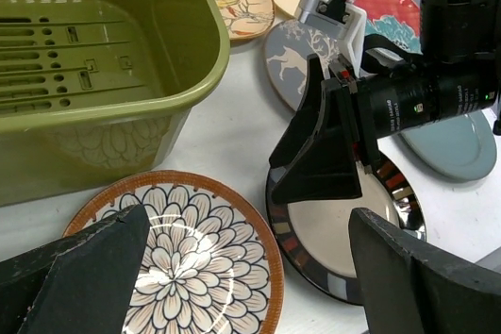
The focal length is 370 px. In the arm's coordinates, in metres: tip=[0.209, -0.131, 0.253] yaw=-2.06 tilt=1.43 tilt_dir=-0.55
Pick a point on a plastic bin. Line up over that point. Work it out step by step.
Plastic bin: at (95, 41)
Spot straight below the gripper: (156, 312)
Gap right in the picture ~ -0.114 m
Gap up in the picture ~ 0.284 m
Picture right, in the arm's axes = (cos(yaw), sin(yaw)) = (cos(-2.06), sin(-2.06)) = (-0.470, -0.883)
Picture up, in the arm's axes = (-sin(yaw), cos(yaw)) = (0.883, -0.470)
Move = gap right * picture right + gap up * picture up = -0.114 * (-0.470, -0.883) + 0.284 * (0.883, -0.470) = (0.304, -0.033) m
Goal = tip + move = (0.209, -0.131) + (0.304, -0.033) = (0.513, -0.164) m
Distance to move = sqrt(0.304**2 + (-0.033)**2) = 0.306 m
Lined up before moving (within 0.02 m)? 0.306 >= 0.02, so no
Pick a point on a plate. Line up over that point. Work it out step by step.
Plate: at (203, 315)
Spot straight below the gripper: (156, 312)
Gap right in the picture ~ 0.044 m
Gap up in the picture ~ 0.001 m
Picture right, in the arm's axes = (cos(yaw), sin(yaw)) = (cos(-2.06), sin(-2.06)) = (-0.470, -0.883)
Picture up, in the arm's axes = (-sin(yaw), cos(yaw)) = (0.883, -0.470)
Move = gap right * picture right + gap up * picture up = 0.044 * (-0.470, -0.883) + 0.001 * (0.883, -0.470) = (-0.020, -0.039) m
Goal = tip + move = (0.209, -0.131) + (-0.020, -0.039) = (0.189, -0.170) m
Distance to move = sqrt((-0.020)**2 + (-0.039)**2) = 0.044 m
Lined up before moving (within 0.02 m)? 0.044 >= 0.02, so no
